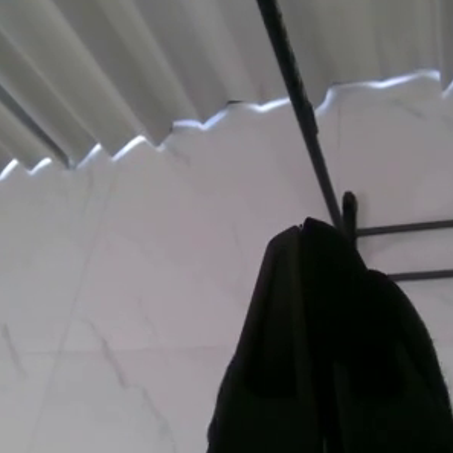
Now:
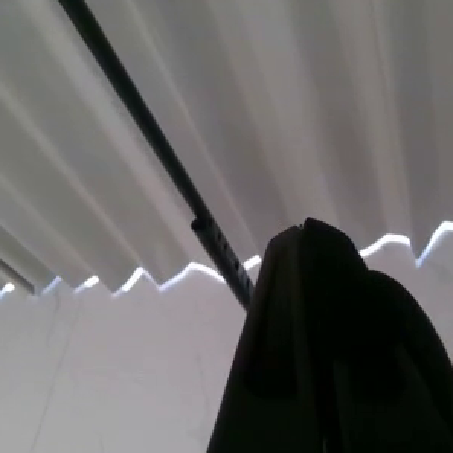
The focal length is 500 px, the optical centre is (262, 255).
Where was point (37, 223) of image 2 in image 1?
[75, 87]
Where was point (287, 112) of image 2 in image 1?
out of view
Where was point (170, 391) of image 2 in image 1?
[207, 249]
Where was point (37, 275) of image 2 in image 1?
[73, 144]
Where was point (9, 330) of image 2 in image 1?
[47, 203]
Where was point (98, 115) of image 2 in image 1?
out of view
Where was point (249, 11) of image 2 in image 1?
out of view
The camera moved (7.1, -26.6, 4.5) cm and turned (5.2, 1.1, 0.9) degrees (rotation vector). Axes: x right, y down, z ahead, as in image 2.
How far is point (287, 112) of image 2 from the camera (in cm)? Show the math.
Same point in image 1: out of view, so can't triangulate
Depth: about 116.5 cm
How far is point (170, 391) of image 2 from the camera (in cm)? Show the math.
Same point in image 1: (207, 249)
Lens distortion: small
Without the rotation = (207, 249) rotated by (-5.2, -1.1, -0.9) degrees = (197, 295)
Parallax in y = 295 - 391 = -96 px
Pixels from centre = 295 - 255 = 40 px
Depth = (focal length * move down - pixels from centre * move ahead) / parallax = (500 * (-26.6) - 40 * 4.5) / (-96) = (-13300 - 180) / (-96) = -13480 / (-96) = 140.4 cm
